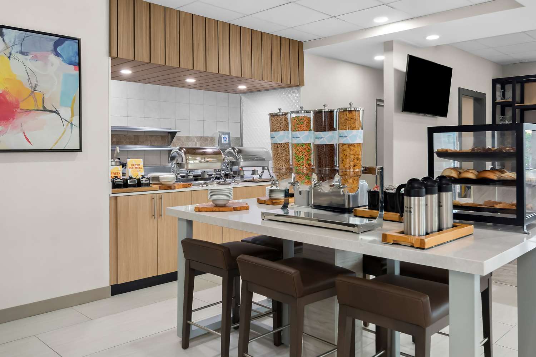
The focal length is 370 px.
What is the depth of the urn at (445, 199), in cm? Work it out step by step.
Edges: (444, 175), (446, 229)
True size: about 29.9 cm
Apparent size = sqrt((446 - 444)^2 + (229 - 175)^2) = 54 px
Depth = focal length * true size / apparent size = 370 * 29.9 / 54 = 204.9 cm
